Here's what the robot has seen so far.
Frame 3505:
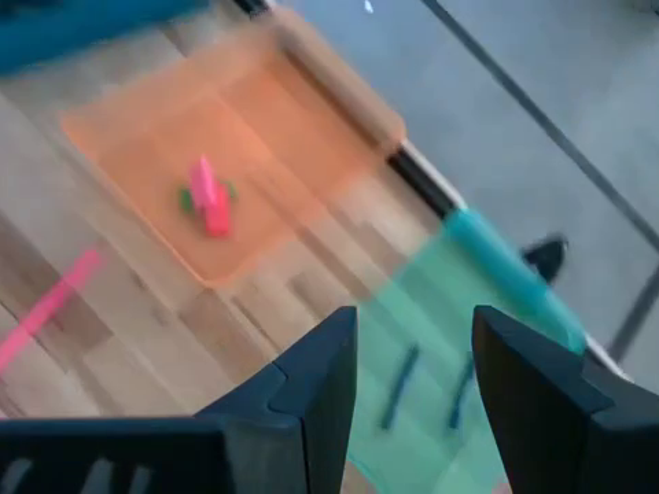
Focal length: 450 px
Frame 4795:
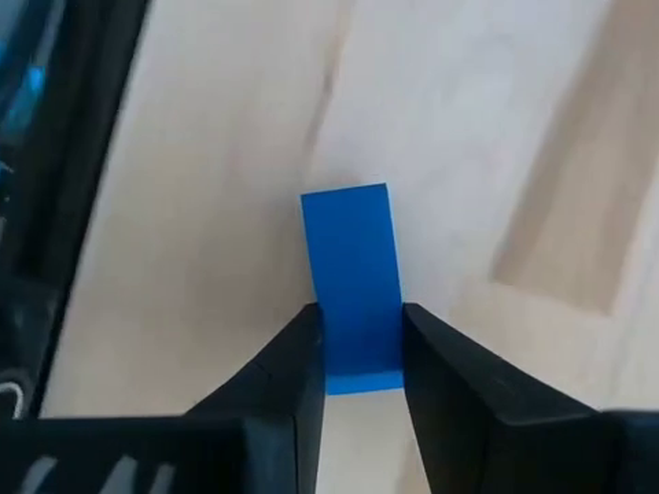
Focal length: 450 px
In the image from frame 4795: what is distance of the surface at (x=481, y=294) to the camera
105 mm.
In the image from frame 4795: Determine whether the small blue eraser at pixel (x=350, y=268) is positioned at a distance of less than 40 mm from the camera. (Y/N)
N
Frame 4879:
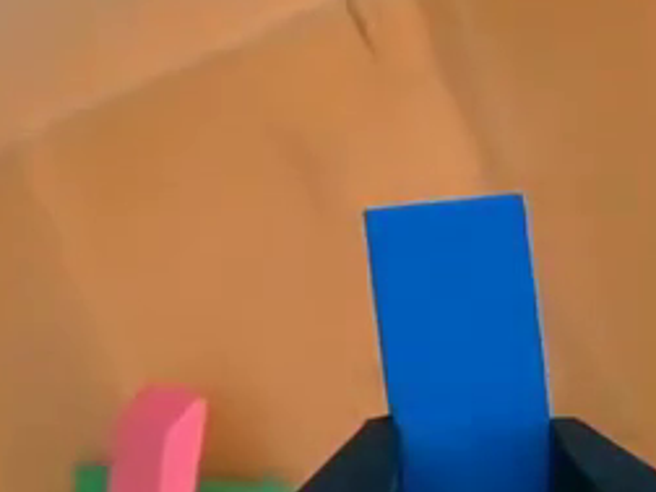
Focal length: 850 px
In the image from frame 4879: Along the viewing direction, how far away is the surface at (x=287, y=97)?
It's roughly 182 mm from the lens.
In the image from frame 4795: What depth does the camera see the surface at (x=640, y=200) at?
About 103 mm.
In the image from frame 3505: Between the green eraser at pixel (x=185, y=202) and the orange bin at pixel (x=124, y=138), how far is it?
About 86 mm.
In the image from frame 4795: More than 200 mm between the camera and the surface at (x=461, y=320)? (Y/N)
N
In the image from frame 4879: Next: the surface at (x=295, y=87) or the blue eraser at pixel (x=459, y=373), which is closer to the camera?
The blue eraser at pixel (x=459, y=373) is closest.
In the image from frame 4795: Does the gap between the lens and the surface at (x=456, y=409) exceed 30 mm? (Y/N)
Y
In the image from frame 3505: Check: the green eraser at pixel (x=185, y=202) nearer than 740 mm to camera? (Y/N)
Y
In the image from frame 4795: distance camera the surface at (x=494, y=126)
Close to 104 mm.
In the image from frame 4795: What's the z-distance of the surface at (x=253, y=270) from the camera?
I'd say 106 mm.
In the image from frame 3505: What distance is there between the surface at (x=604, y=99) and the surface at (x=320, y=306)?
Straight line: 2123 mm.
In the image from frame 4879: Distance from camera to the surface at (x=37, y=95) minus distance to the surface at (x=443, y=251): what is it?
Looks like 89 mm.
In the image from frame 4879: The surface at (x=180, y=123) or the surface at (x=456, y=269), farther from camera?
The surface at (x=180, y=123), I'd say.
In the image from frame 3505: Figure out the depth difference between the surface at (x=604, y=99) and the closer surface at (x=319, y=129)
The surface at (x=604, y=99) is 1438 mm farther back.
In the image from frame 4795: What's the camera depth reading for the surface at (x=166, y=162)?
Maybe 107 mm.
